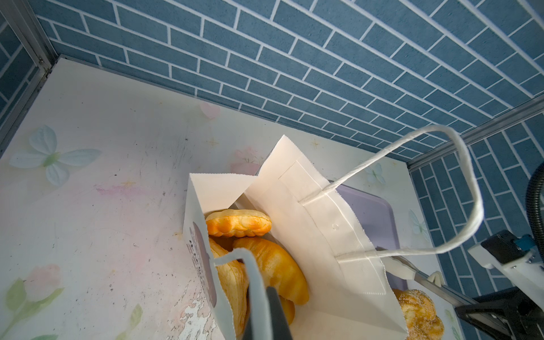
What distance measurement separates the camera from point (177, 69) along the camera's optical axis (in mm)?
481

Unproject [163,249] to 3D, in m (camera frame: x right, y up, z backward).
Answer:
(-0.193, -0.115, -0.360)

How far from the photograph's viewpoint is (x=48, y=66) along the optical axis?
0.412 meters

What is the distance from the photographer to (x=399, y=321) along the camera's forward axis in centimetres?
16.6

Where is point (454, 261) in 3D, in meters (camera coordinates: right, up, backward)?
(0.671, -0.257, -0.676)

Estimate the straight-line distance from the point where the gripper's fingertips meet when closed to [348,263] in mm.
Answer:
127

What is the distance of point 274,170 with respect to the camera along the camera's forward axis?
0.703 feet

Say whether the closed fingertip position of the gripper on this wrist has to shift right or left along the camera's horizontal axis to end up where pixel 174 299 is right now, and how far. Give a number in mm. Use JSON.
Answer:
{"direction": "left", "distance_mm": 161}

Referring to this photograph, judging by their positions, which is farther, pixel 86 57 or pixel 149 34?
pixel 86 57

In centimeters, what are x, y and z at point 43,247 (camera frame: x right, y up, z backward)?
(-35.0, -9.2, -30.0)

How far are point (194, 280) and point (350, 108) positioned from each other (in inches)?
24.04

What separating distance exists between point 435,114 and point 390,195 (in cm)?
28.5

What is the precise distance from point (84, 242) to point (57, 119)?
9.38 inches

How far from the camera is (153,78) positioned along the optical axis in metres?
0.500

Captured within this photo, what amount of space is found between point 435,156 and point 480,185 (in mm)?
160

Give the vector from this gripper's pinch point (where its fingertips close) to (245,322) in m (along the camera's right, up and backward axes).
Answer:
(-0.021, -0.095, -0.122)

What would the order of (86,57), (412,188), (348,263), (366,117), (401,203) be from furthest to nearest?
(412,188) → (401,203) → (366,117) → (86,57) → (348,263)

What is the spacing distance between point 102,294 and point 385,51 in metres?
0.726

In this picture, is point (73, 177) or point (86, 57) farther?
point (86, 57)

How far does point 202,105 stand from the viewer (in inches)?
20.52

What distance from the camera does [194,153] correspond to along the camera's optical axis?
0.458 m

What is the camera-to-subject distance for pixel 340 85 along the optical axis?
0.531 meters

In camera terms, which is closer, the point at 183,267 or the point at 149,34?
the point at 183,267

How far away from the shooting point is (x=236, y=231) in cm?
24.9

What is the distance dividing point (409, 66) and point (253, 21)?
0.399 meters

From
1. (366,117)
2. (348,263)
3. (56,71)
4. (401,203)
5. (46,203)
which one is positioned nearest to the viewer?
(348,263)

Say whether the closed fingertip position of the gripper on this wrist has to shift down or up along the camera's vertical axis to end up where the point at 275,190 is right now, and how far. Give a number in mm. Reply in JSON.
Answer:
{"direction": "up", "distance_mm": 43}
